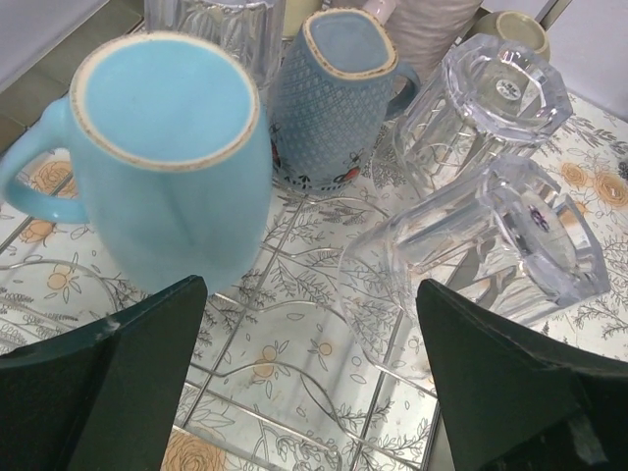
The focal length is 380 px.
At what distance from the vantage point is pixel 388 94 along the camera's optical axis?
0.607ft

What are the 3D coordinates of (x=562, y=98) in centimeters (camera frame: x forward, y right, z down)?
(18.4, 12.0, -6.9)

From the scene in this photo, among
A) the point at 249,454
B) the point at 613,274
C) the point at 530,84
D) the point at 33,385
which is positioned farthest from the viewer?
the point at 613,274

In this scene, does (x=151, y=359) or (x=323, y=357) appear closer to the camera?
(x=151, y=359)

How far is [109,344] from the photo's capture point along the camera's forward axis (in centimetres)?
8.6

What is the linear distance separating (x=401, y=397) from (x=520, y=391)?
193mm

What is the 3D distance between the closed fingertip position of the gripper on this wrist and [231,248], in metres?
0.04

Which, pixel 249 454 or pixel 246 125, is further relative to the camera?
pixel 249 454

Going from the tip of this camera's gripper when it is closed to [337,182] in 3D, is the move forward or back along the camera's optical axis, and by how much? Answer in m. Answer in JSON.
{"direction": "forward", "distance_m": 0.080}

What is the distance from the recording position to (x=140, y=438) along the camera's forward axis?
3.92 inches

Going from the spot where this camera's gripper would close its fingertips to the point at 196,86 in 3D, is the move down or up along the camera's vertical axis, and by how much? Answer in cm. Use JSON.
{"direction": "up", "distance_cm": 7.0}

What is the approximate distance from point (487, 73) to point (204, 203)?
0.15 metres

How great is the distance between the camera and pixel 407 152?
0.21m

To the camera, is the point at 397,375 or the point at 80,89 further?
the point at 397,375

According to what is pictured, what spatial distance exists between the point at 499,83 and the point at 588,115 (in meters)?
0.31

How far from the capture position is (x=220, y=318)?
24.6 cm

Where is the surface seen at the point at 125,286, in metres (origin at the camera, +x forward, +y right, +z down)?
(0.241, -0.122, 0.029)

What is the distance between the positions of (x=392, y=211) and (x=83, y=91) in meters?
0.23

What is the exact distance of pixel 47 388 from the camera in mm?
66

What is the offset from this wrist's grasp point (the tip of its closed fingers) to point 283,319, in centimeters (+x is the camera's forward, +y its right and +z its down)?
(10.5, -1.8, 3.4)

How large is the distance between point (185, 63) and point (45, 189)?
18.9 cm

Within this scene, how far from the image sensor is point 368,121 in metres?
0.19

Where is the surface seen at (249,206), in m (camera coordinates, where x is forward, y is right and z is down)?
(0.147, -0.026, -0.013)

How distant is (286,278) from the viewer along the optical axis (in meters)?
0.27

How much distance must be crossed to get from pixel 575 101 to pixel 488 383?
451mm

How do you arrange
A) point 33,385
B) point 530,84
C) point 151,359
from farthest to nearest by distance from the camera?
point 530,84, point 151,359, point 33,385

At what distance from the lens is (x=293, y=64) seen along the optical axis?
178mm
